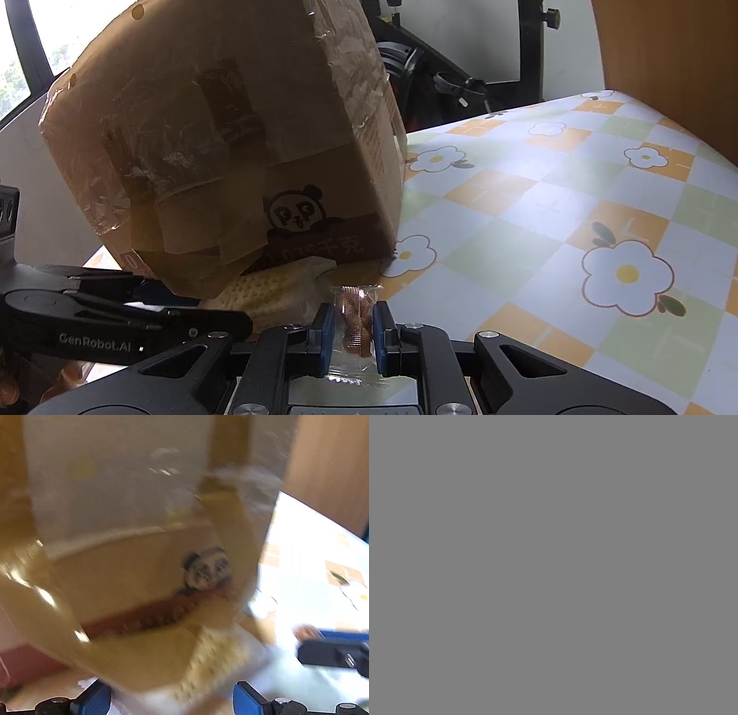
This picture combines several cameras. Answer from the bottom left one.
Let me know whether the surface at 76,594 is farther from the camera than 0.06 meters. Yes.
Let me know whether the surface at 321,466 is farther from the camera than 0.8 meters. No.
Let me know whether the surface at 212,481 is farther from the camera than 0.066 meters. Yes.
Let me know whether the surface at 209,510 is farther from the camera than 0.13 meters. Yes.
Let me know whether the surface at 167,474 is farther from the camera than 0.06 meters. Yes.
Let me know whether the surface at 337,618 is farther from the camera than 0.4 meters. No.
